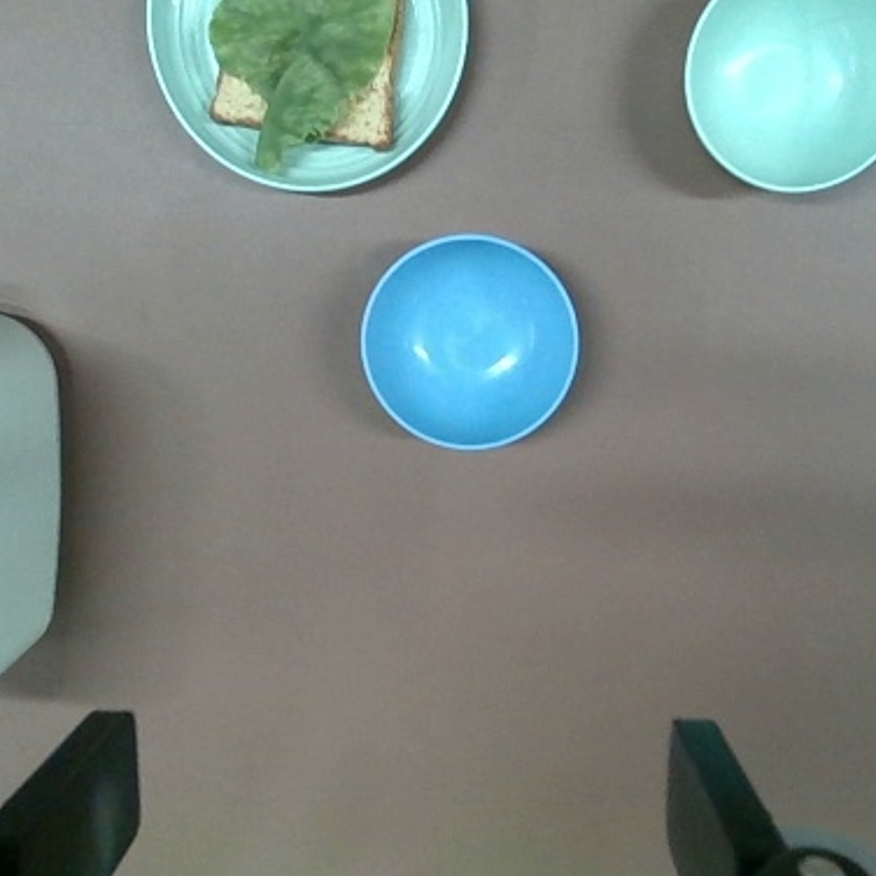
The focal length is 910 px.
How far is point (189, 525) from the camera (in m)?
0.652
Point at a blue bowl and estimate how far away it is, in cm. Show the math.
Position in the image: (467, 325)
Opposite edges: (362, 342), (578, 342)
Span in the image = 578 - 362 = 216 px
True span ~ 13.7 cm
Distance = focal length * true span / span in the image = 910 * 13.7 / 216 = 57.7 cm
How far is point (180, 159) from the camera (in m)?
0.597
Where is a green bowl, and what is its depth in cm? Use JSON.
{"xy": [804, 54], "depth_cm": 55.6}
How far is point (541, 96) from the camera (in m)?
0.581
